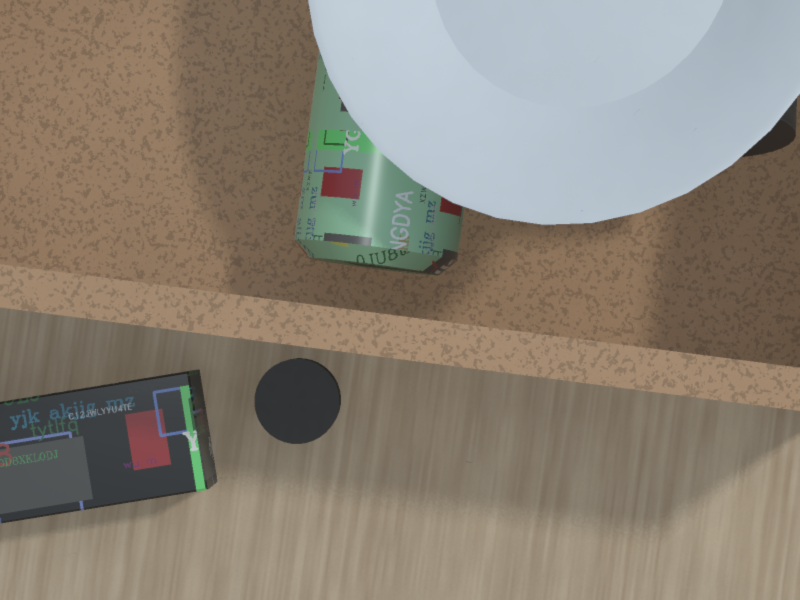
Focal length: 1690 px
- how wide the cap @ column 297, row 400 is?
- 3.3 centimeters
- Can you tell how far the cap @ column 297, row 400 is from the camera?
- 64.4 centimeters
